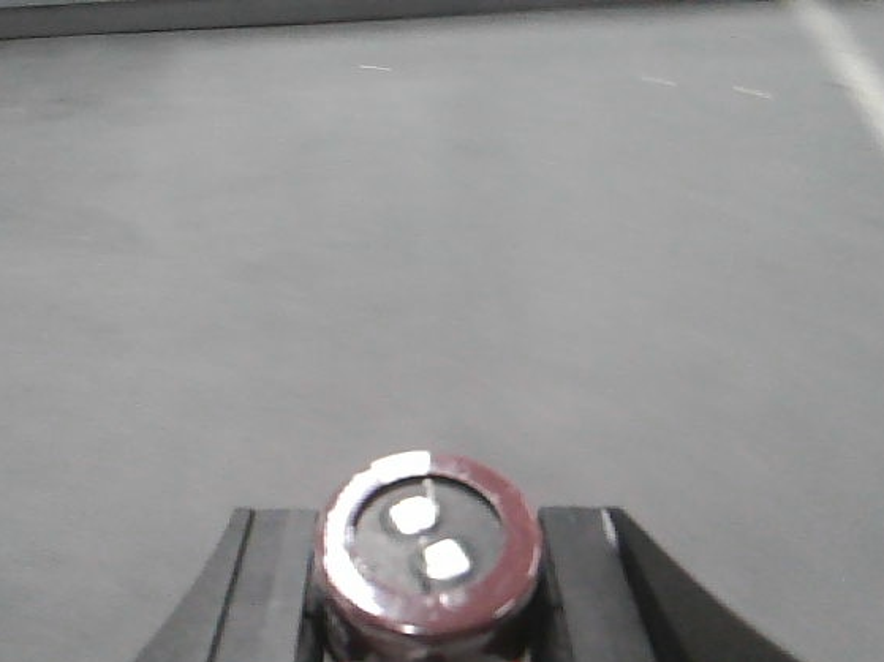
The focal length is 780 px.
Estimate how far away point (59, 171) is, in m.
0.816
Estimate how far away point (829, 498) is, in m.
0.486
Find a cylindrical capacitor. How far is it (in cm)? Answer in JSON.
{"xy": [429, 537], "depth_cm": 10.0}
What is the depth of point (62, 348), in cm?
62.8
